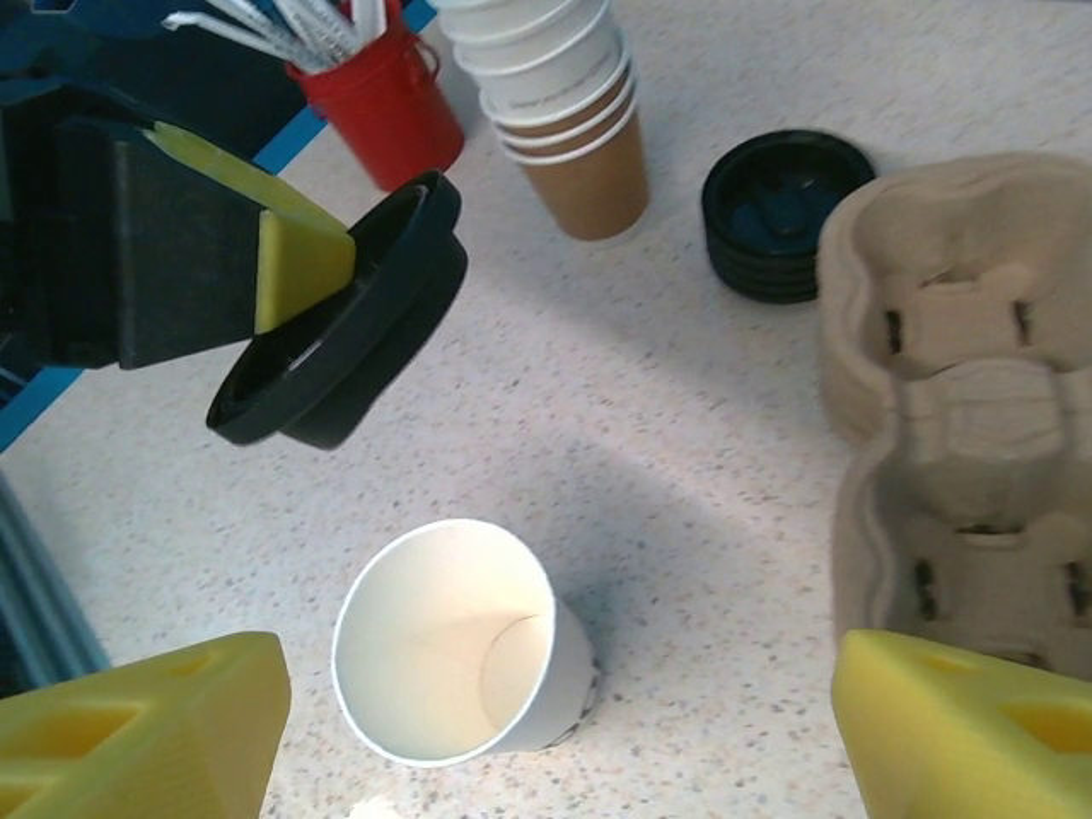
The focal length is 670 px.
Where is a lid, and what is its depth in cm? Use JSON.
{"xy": [350, 325], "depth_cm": 14.1}
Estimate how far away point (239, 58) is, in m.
0.65
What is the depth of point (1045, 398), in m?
0.21
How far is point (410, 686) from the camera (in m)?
0.27
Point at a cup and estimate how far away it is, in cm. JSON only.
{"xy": [458, 640], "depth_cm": 31.5}
